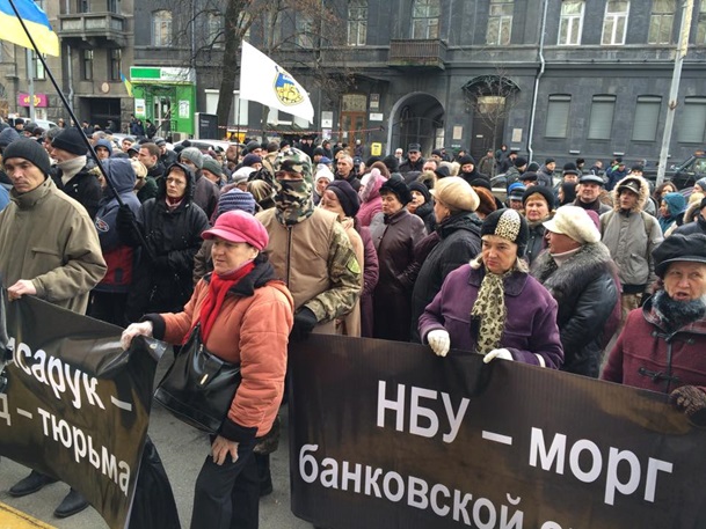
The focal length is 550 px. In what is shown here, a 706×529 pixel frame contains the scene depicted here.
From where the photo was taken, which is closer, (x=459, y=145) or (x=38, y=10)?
(x=38, y=10)

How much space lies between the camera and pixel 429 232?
5.52m

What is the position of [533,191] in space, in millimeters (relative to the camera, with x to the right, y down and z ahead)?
(1567, -633, 4810)

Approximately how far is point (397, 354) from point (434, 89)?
27278mm

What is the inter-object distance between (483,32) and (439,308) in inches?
1061

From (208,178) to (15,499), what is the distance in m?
3.78

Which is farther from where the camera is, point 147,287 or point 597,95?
point 597,95

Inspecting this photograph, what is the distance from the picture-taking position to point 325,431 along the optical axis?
281 centimetres

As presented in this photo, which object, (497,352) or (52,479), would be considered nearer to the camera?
(497,352)

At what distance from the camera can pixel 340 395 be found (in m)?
2.76

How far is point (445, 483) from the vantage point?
258 cm

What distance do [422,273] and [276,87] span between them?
18.7ft

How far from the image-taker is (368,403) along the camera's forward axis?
8.87 ft

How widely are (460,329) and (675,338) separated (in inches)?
36.1

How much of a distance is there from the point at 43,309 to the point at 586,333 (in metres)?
2.96

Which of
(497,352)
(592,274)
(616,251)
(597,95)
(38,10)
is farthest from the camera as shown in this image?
(597,95)

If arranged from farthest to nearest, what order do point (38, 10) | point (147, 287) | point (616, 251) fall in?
point (38, 10) > point (616, 251) > point (147, 287)

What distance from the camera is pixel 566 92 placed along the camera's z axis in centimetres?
2598

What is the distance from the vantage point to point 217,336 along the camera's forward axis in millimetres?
2380

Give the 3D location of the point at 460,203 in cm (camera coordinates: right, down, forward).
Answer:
(70, -40, 362)

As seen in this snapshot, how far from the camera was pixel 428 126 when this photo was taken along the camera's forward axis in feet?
99.2

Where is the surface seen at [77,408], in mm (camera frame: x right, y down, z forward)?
(-1415, 737, 2844)

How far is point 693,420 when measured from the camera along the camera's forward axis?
2087 millimetres
